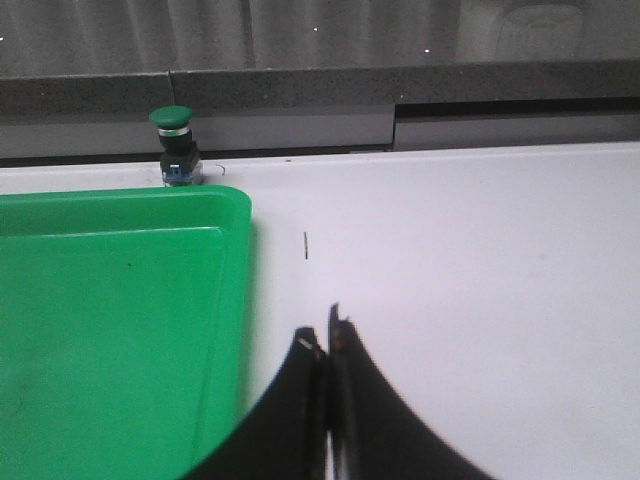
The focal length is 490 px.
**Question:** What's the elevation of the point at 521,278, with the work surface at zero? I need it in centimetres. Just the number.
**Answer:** 0.0

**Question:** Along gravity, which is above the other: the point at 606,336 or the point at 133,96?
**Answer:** point at 133,96

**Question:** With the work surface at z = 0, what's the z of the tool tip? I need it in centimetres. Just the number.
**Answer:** 14.3

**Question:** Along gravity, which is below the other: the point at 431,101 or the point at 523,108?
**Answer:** point at 523,108

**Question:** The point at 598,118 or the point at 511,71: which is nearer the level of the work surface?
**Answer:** point at 598,118

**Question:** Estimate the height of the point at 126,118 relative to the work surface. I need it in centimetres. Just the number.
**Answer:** 5.1

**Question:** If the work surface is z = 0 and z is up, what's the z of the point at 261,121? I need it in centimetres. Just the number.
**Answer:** 4.0

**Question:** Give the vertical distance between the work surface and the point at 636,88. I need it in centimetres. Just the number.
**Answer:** 6.5

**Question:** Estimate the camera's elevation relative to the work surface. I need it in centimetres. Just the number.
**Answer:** 23.4

